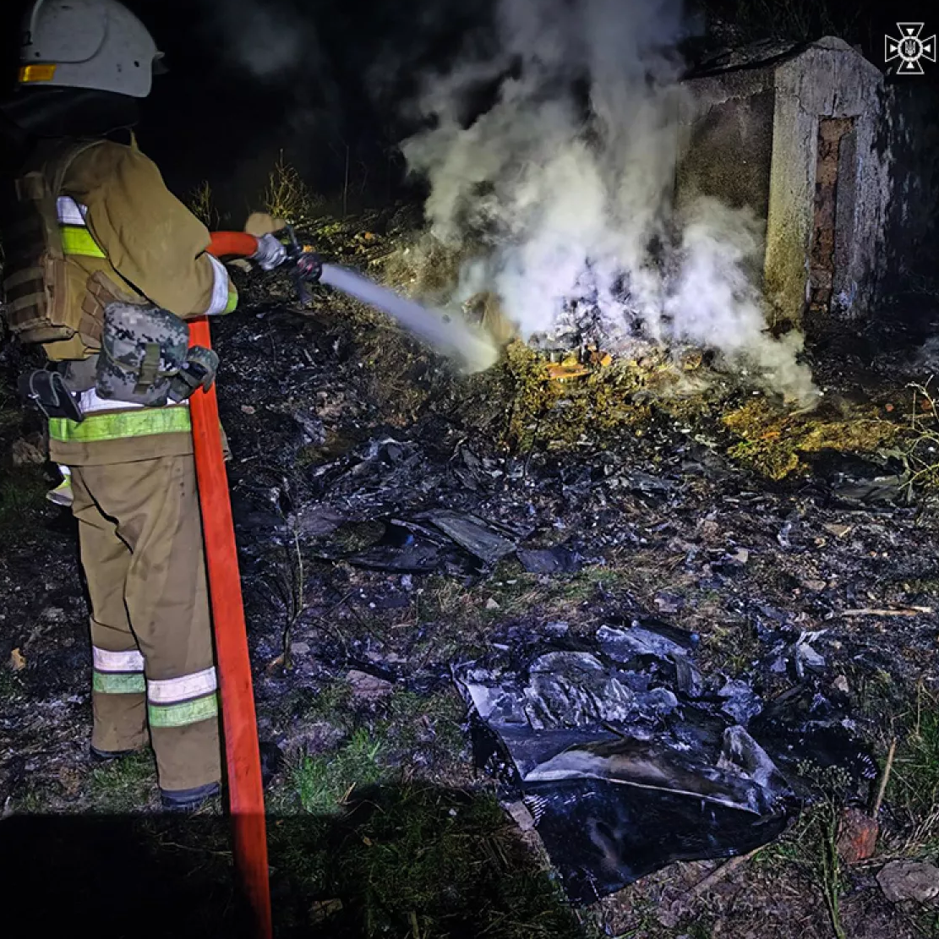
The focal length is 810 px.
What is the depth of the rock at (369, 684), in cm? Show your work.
Edges: (345, 676), (392, 692)
Actual size ≈ 21.4 cm
Size in pixels = √((392 - 345)² + (692 - 676)²) = 50 px
Depth = focal length · actual size / size in pixels = 810 · 21.4 / 50 = 346.7 cm
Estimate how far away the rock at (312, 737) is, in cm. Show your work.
Edges: (278, 744), (345, 732)
Actual size ≈ 27.0 cm
Size in pixels = √((345 - 278)² + (744 - 732)²) = 68 px
Depth = focal length · actual size / size in pixels = 810 · 27.0 / 68 = 321.6 cm
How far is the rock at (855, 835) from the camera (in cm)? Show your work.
Edges: (852, 807), (852, 863)
Actual size ≈ 19.0 cm
Size in pixels = 863 - 807 = 56 px
Depth = focal length · actual size / size in pixels = 810 · 19.0 / 56 = 274.8 cm
